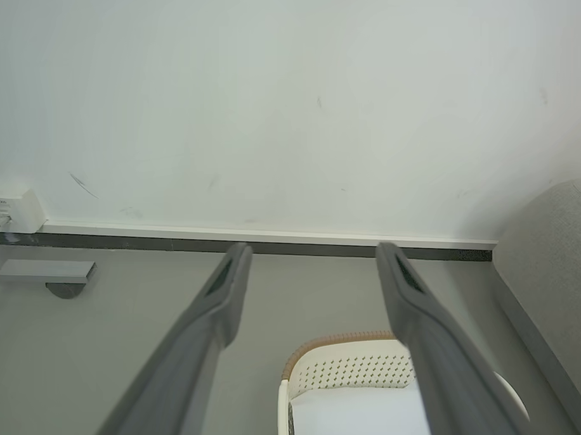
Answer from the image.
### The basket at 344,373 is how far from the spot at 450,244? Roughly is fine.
Close to 48 cm.

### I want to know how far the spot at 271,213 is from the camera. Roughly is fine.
I'd say 71 cm.

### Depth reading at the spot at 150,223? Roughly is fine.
Depth: 72 cm.

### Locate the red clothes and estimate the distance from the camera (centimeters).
I can't see the red clothes here.

